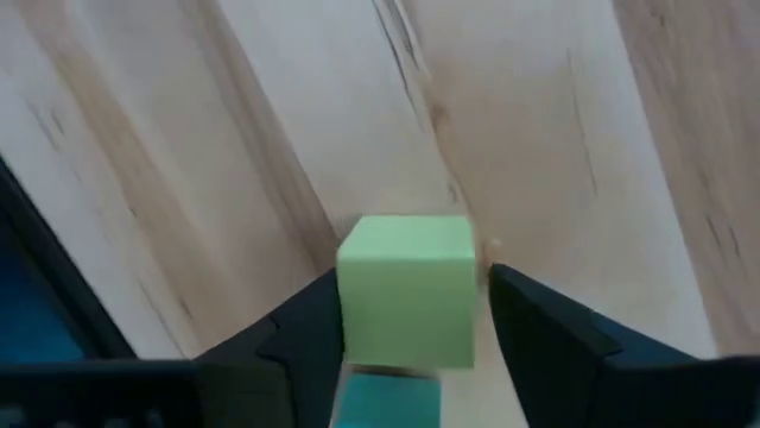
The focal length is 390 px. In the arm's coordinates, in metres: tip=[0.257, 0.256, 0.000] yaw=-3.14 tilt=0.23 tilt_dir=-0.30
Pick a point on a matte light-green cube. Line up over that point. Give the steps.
Matte light-green cube: pixel (407, 289)
Going straight down, the gripper lands at: (424, 280)
Offset right in the picture: about -0.001 m
Offset up in the picture: about 0.008 m, ignoring height (the point only appears below the landing spot because of the viewpoint)
Picture right, in the arm's axes = (cos(yaw), sin(yaw)) = (cos(-3.14), sin(-3.14)) = (-1.000, -0.002)
Picture up, in the arm's axes = (-sin(yaw), cos(yaw)) = (0.002, -1.000)
Move = offset right * picture right + offset up * picture up = -0.001 * (-1.000, -0.002) + 0.008 * (0.002, -1.000) = (0.001, -0.008) m
Goal = tip + move = (0.257, 0.256) + (0.001, -0.008) = (0.258, 0.248) m
Distance to move = sqrt(0.001^2 + (-0.008)^2) = 0.008 m
Lined up before moving (within 0.02 m)? 0.008 < 0.02, so yes
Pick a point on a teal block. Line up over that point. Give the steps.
Teal block: pixel (382, 402)
Going straight down, the gripper lands at: (424, 280)
Offset right in the picture: about -0.011 m
Offset up in the picture: about -0.039 m
Picture right, in the arm's axes = (cos(yaw), sin(yaw)) = (cos(-3.14), sin(-3.14)) = (-1.000, -0.002)
Picture up, in the arm's axes = (-sin(yaw), cos(yaw)) = (0.002, -1.000)
Move = offset right * picture right + offset up * picture up = -0.011 * (-1.000, -0.002) + (-0.039) * (0.002, -1.000) = (0.011, 0.039) m
Goal = tip + move = (0.257, 0.256) + (0.011, 0.039) = (0.268, 0.295) m
Distance to move = sqrt(0.011^2 + 0.039^2) = 0.041 m
Lined up before moving (within 0.02 m)? 0.041 >= 0.02, so no
